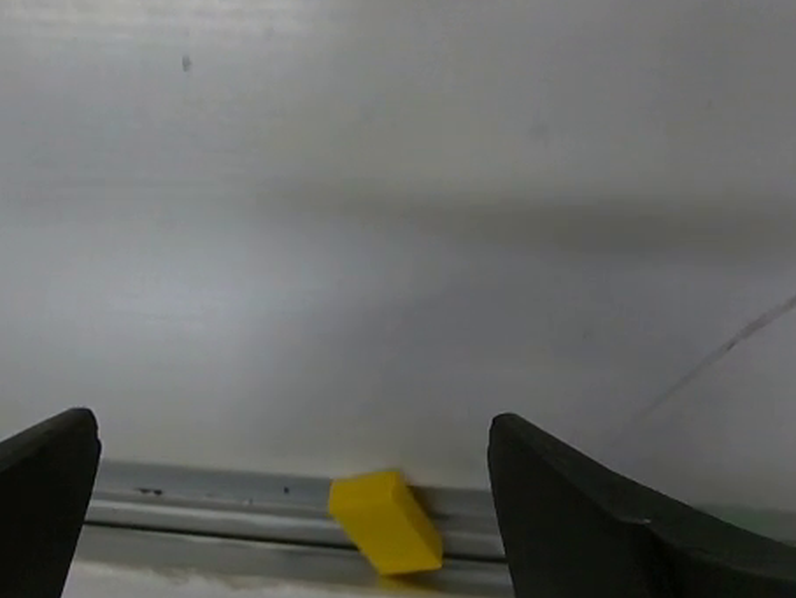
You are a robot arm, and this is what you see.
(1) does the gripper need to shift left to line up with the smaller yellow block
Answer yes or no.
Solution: No.
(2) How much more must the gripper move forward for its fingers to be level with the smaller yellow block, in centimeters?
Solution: 2.5
